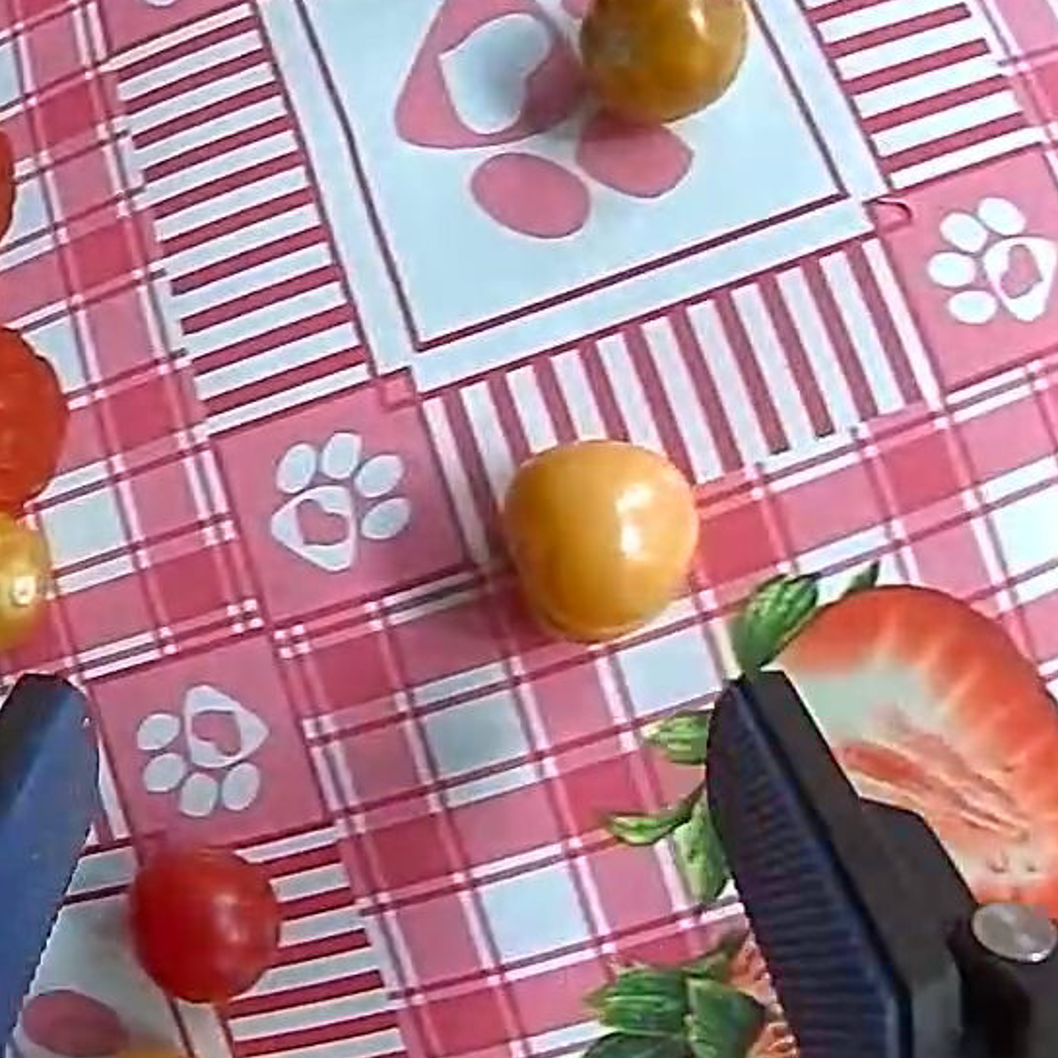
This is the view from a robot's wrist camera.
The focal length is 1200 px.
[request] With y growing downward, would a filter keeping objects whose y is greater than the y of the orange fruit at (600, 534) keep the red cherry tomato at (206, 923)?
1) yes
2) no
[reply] 1
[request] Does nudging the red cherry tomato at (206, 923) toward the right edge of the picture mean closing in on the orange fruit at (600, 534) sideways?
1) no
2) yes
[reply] 2
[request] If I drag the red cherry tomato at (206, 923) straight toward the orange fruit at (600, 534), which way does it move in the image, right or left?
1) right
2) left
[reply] 1
